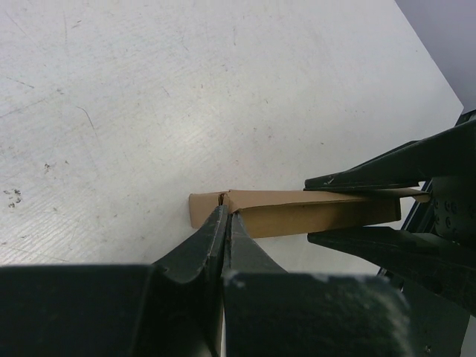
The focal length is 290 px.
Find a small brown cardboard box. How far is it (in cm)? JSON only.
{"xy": [271, 213], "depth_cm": 15.7}
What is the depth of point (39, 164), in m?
0.19
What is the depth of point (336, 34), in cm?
38.8
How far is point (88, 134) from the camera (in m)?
0.21
